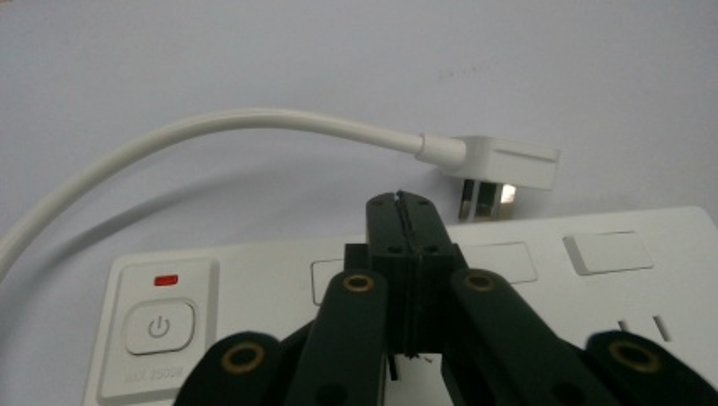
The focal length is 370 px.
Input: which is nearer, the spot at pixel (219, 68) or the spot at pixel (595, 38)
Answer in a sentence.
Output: It's the spot at pixel (219, 68).
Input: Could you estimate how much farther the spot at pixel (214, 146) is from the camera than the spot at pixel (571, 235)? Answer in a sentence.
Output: The spot at pixel (214, 146) is 36 millimeters farther back.
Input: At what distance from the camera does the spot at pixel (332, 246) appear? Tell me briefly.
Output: Somewhere near 120 millimeters.
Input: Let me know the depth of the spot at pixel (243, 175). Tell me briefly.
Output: Depth: 159 millimeters.
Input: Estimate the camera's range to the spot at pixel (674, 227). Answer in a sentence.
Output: It's 135 millimeters away.
